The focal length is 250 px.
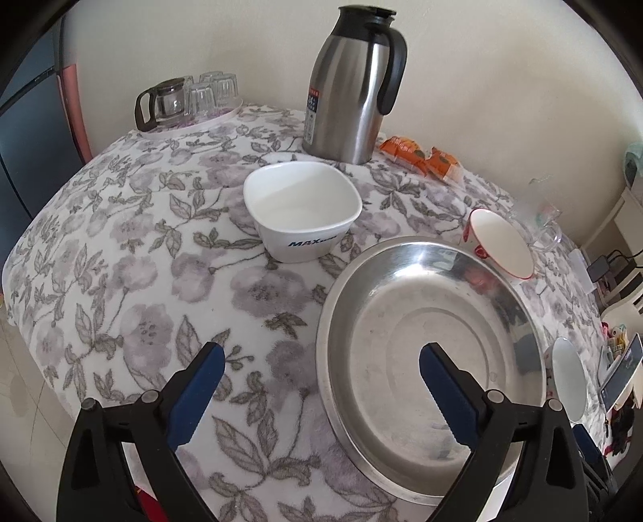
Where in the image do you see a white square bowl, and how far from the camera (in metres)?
(302, 209), 0.294 metres

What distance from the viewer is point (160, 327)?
0.634 ft

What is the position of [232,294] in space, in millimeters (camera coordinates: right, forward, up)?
(-83, 224, -17)

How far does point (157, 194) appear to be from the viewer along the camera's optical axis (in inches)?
11.21

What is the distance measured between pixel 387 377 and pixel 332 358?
0.182ft

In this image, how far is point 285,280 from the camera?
0.241 metres

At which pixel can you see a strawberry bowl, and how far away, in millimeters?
(502, 245), 278 millimeters

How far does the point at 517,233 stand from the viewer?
0.260 m

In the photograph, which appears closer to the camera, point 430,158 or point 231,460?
point 231,460

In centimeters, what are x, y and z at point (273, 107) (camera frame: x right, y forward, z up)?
(-11.6, 49.8, 41.6)

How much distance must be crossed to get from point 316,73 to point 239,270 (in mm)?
300

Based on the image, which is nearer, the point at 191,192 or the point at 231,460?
the point at 231,460

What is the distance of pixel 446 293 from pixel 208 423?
9.82 inches

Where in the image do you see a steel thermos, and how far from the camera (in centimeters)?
[353,80], 25.9 centimeters

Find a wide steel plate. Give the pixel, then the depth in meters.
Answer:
(401, 305), 0.212 meters

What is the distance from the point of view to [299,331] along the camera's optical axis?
214mm

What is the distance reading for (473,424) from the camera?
0.190 feet

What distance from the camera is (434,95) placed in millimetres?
386

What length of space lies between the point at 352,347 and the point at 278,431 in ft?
0.295

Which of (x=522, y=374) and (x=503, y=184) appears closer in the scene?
(x=522, y=374)

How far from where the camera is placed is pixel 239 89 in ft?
1.602
